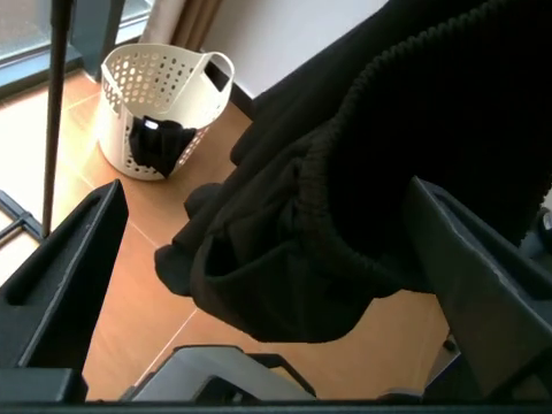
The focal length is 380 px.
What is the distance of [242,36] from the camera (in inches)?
65.61

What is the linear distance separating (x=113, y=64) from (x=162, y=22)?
1.024ft

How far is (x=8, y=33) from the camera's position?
1.15 metres

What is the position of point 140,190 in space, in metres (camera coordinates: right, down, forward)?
(-0.490, -0.061, 1.311)

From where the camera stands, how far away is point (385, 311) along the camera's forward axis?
63.32 inches

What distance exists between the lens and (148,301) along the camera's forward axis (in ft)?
3.67

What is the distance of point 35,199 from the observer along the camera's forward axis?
1.11 metres

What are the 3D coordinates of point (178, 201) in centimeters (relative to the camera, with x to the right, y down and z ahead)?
(-36.4, -2.0, 136.4)

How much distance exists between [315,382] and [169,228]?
28.68 inches

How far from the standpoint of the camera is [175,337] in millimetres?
1106

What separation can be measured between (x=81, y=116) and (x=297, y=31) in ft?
3.10

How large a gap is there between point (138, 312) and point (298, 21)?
4.225 feet

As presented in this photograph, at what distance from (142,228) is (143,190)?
6.23 inches

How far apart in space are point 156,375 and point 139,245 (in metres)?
0.52

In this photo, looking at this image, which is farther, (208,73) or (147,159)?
(208,73)

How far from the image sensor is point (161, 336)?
3.555ft

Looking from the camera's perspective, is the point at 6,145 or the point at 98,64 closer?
the point at 6,145

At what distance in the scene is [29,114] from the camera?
4.053 ft

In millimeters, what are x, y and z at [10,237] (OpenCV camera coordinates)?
(-769, 89, 1008)

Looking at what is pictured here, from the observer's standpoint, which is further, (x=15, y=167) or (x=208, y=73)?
(x=208, y=73)

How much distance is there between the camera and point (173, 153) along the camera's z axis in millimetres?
1114
